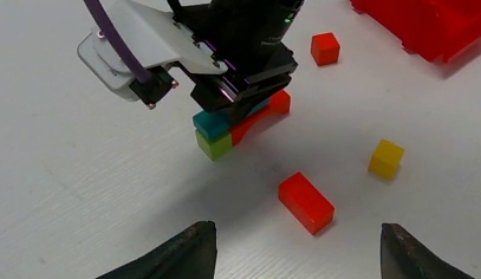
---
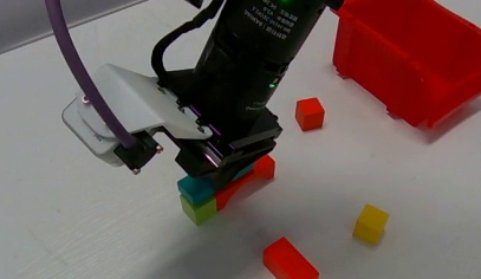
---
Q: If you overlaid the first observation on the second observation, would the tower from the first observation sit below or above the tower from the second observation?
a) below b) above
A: b
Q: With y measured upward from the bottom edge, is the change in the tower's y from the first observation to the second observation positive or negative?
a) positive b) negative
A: b
